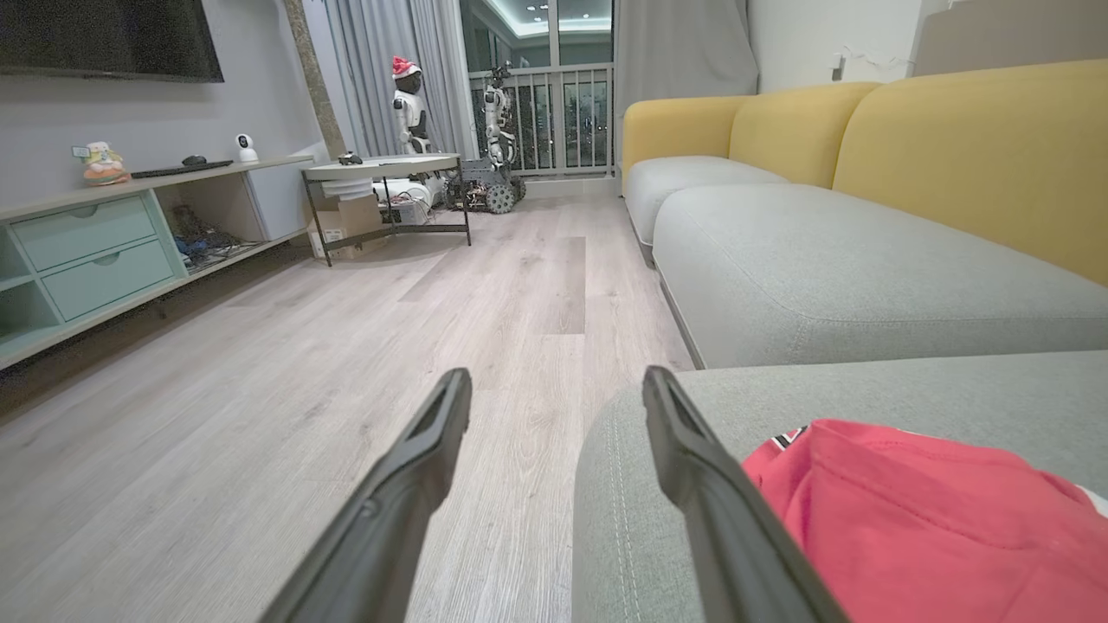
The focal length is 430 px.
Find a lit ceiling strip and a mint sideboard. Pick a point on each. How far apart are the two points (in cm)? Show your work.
Lit ceiling strip: pixel (528, 30), depth ≈ 353.2 cm
Mint sideboard: pixel (86, 242), depth ≈ 123.4 cm
Gap in the image plane ≈ 242.2 cm
Depth gap = 353.2 - 123.4 = 229.8 cm
Straight-line distance = sqrt(gap in the image plane^2 + depth gap^2) = sqrt(242.2^2 + 229.8^2) = 333.9 cm
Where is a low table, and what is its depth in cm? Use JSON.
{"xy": [380, 169], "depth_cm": 201.1}
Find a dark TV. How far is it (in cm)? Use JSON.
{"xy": [105, 39], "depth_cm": 151.7}
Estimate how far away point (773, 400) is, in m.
0.388
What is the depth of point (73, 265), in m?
1.199
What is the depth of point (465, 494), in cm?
76.1
